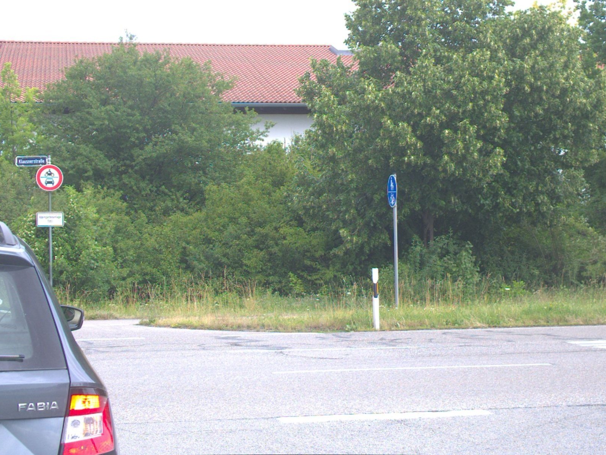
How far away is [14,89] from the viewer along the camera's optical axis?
40.0 metres

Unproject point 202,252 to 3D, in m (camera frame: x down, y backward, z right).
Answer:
(0.63, -32.99, -2.57)

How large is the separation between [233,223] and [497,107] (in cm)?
788

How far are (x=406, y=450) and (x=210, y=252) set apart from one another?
2431cm

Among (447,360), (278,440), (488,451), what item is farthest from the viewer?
(447,360)

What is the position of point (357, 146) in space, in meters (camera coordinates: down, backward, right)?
(-1.81, -29.18, 1.23)

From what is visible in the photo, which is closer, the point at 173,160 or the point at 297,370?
the point at 297,370

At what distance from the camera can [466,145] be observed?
2829 cm

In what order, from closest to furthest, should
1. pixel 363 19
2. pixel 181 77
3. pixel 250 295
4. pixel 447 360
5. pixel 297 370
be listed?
pixel 297 370, pixel 447 360, pixel 250 295, pixel 363 19, pixel 181 77

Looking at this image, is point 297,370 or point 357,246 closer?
point 297,370

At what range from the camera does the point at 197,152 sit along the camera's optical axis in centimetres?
3583

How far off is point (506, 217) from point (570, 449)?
73.6 ft

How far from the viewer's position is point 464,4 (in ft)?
102

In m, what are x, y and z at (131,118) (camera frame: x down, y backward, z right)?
(-2.94, -35.18, -4.65)

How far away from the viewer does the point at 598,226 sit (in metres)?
34.1

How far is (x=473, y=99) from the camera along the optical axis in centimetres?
2841

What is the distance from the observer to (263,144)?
38.1 metres

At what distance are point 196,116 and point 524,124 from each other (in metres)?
10.6

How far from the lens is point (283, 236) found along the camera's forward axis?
31908mm

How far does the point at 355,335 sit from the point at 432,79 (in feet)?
32.8

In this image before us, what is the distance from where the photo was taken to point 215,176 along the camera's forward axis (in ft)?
117

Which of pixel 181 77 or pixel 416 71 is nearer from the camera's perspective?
pixel 416 71

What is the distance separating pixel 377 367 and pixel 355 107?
49.9ft
